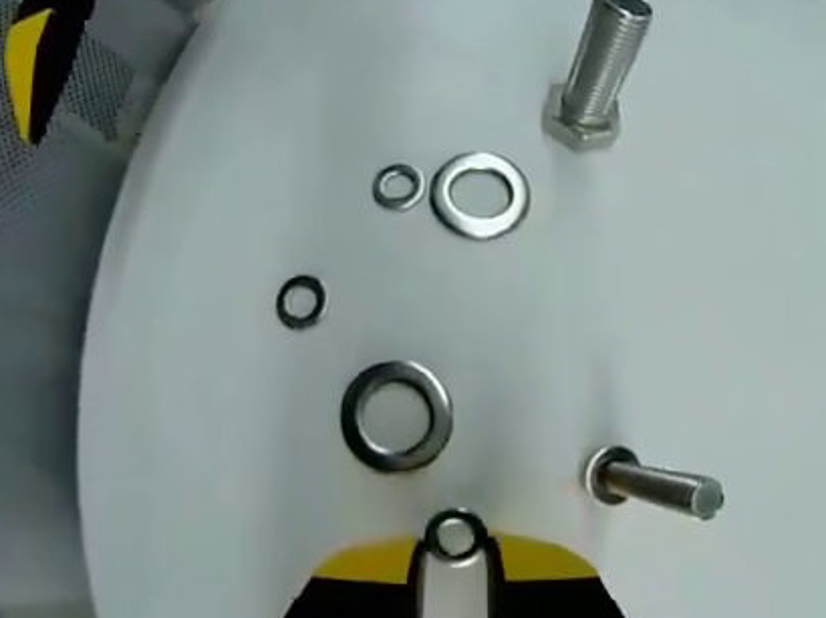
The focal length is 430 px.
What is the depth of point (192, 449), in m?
0.134
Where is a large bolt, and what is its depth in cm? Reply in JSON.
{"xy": [581, 109], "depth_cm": 13.4}
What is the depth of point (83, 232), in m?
0.148
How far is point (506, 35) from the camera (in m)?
0.162
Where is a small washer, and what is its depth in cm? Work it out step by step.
Position in the image: (397, 202)
Endpoints: (373, 187), (426, 187)
Span in the image = 426 − 373 = 53 px
True span ≈ 1.9 cm
Depth = focal length × true span / span in the image = 430 × 1.9 / 53 = 15.4 cm
